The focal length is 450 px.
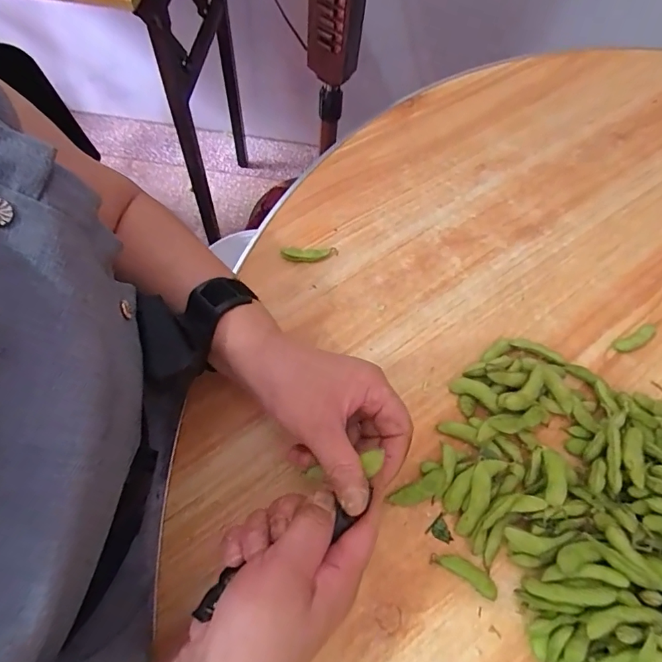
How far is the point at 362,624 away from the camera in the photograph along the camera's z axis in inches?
12.01

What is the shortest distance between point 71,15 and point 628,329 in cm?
167.4

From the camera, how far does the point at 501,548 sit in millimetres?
328

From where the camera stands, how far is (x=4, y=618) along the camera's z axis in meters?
0.177

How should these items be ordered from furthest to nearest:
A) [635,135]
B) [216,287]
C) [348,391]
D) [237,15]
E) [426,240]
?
[237,15] → [635,135] → [426,240] → [216,287] → [348,391]

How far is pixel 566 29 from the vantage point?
4.233 feet

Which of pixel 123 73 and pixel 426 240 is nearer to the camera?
pixel 426 240

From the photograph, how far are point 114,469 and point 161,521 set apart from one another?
0.353 ft

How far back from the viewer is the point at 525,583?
0.317m

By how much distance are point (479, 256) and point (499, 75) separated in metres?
0.301

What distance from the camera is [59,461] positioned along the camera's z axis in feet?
0.661

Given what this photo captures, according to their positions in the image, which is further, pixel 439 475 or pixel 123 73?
pixel 123 73

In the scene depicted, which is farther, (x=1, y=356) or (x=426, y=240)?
(x=426, y=240)

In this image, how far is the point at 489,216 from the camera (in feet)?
1.550

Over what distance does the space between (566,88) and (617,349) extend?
1.237ft

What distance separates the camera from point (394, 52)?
1555 millimetres

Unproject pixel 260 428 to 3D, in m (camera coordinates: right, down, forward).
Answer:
(-0.057, 0.078, 0.363)

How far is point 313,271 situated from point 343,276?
1.15 inches

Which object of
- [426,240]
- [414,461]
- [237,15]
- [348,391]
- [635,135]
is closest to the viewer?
[348,391]

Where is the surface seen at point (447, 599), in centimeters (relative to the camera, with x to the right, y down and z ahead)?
(8.2, 18.8, 31.6)

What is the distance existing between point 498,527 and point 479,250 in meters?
0.258

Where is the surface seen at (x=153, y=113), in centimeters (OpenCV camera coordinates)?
(-60.9, -74.8, 154.2)

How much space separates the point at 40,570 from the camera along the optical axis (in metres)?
0.189
